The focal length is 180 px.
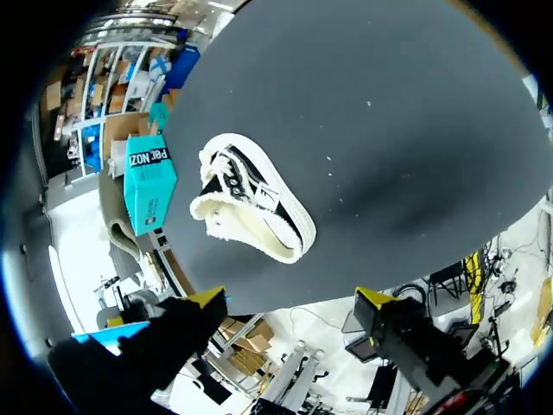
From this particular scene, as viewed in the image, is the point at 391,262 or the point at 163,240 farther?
the point at 163,240

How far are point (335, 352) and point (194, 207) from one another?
1987 mm

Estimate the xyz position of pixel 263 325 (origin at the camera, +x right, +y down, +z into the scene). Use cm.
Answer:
(-28.7, 119.4, 182.7)

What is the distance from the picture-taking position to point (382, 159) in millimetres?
197

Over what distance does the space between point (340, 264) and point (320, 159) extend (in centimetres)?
16.4

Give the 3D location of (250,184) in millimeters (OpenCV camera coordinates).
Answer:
(-53, -51, 247)

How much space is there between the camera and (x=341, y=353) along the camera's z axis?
1.454 meters

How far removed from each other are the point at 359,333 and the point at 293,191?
0.975m

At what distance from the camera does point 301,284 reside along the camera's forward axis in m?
0.334

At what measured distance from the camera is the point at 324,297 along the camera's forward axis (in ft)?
1.035

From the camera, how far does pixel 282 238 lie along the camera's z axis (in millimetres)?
284

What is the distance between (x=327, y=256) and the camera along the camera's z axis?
0.930ft

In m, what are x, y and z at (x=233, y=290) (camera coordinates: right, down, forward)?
(-0.159, 0.203, 0.486)

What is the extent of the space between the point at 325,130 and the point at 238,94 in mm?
197

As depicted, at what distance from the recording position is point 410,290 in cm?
81.0

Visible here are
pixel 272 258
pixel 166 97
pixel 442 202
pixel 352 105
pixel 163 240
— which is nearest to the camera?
pixel 442 202

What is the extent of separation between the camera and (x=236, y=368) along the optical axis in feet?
7.420

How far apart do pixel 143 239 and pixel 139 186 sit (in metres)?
1.756

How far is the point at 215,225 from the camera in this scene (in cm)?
26.3

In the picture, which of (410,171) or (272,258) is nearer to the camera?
(410,171)

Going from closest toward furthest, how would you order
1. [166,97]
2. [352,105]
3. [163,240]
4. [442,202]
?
[442,202] < [352,105] < [166,97] < [163,240]

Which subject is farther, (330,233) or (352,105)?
(330,233)

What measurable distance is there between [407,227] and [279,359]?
2825 millimetres
